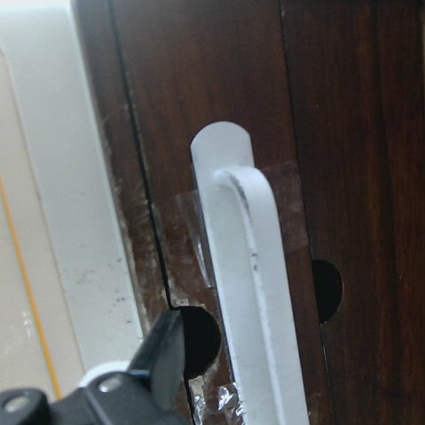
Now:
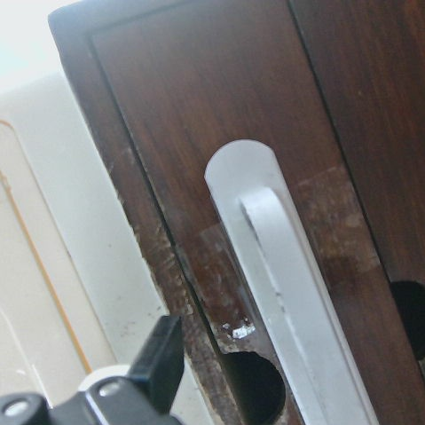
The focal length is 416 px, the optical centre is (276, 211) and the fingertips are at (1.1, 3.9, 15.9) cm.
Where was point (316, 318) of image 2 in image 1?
[278, 277]
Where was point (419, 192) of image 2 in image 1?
[342, 193]
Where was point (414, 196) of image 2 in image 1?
[339, 196]
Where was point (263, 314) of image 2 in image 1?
[217, 274]
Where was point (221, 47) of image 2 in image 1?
[223, 38]
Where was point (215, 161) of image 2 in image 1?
[202, 135]
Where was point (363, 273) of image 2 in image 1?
[295, 250]
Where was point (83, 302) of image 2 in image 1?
[45, 246]
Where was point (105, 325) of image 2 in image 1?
[62, 271]
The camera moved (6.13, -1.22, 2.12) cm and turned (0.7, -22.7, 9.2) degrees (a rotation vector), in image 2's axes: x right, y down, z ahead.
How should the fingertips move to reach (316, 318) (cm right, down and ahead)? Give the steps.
Match in image 1: (278, 277)
Lens distortion: small
Without the rotation = (278, 277) rotated by (-0.7, 22.7, -9.2) degrees = (464, 273)
Shift in x = 464 - 316 = 148 px
Pixels from centre = 464 - 276 = 188 px
Depth = (focal length * move right - pixels from centre * move ahead) / shift = (416 * 6.13 - 188 * 2.12) / 148 = (2550.08 - 398.56) / 148 = 2151.52 / 148 = 14.5 cm
Right of the camera = (x - centre x) * depth / focal length = (316 - 276) * 14.5 / 416 = 1.4 cm
Down from the camera = (y - centre y) * depth / focal length = (318 - 211) * 14.5 / 416 = 3.7 cm
Offset = (right, down, depth) - fingertips = (1.4, 3.7, 14.5) - (1.1, 3.9, 15.9) = (0.3, -0.2, -1.4) cm
Is that point where the fingertips would close? yes
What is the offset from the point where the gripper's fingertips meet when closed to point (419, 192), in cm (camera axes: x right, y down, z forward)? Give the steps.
Match in image 1: (342, 193)
Lens distortion: small
Without the rotation = (342, 193) rotated by (-0.7, 22.7, -9.2) degrees = (528, 169)
Shift in x = 528 - 419 = 109 px
Pixels from centre = 528 - 276 = 252 px
Depth = (focal length * move right - pixels from centre * move ahead) / shift = (416 * 6.13 - 252 * 2.12) / 109 = (2550.08 - 534.24) / 109 = 2015.84 / 109 = 18.5 cm
Right of the camera = (x - centre x) * depth / focal length = (419 - 276) * 18.5 / 416 = 6.4 cm
Down from the camera = (y - centre y) * depth / focal length = (192 - 211) * 18.5 / 416 = -0.8 cm
Offset = (right, down, depth) - fingertips = (6.4, -0.8, 18.5) - (1.1, 3.9, 15.9) = (5.3, -4.7, 2.6) cm
Is that point where the fingertips would close? no
